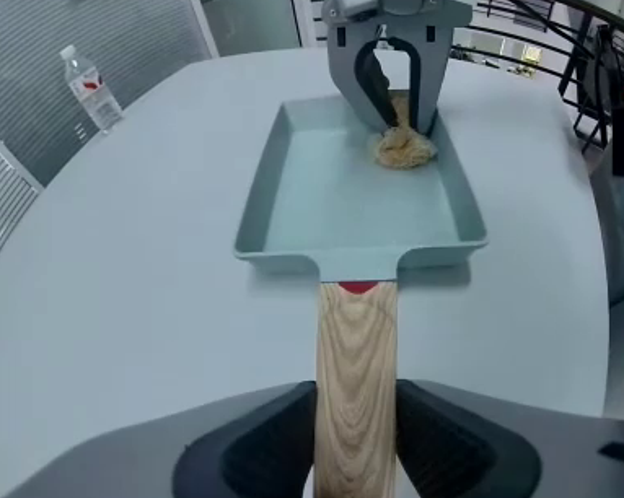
* **range to the handle at (x=354, y=381):** 0.095 m
* **the handle at (x=354, y=381) distance from the point at (x=443, y=326):** 0.074 m
* **nearer to lens (the point at (x=502, y=243) / the point at (x=429, y=446)):** The point at (x=429, y=446)
* **the point at (x=295, y=178) z-depth:** 0.224 m
* **the point at (x=443, y=326) camera range:** 0.133 m
* **distance camera to the point at (x=369, y=69):** 0.176 m
* **3D distance between the point at (x=370, y=83) and the point at (x=369, y=69):** 0.013 m
